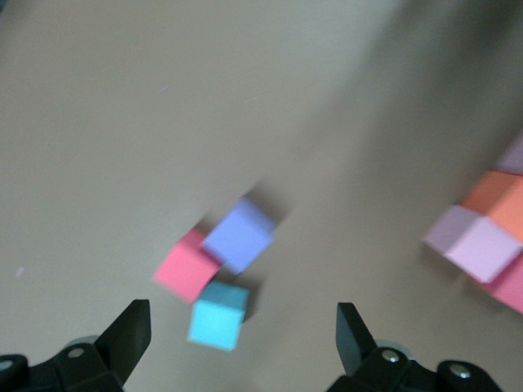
1. To switch this shot from landscape to portrait, suppose you rotate it a quarter turn to the right, clockwise. Would the blue cube at column 218, row 310 then sit below or above the purple cube at column 466, row 236?
above
2. If the purple cube at column 466, row 236 and the blue cube at column 218, row 310 were swept leftward together in the camera's view, which of the blue cube at column 218, row 310 or the purple cube at column 466, row 236 would be at the back, liable to be bumped from behind?
the purple cube
3. Viewed in portrait after a clockwise quarter-turn, does the purple block at column 511, row 162 lie toward the bottom or top?
bottom
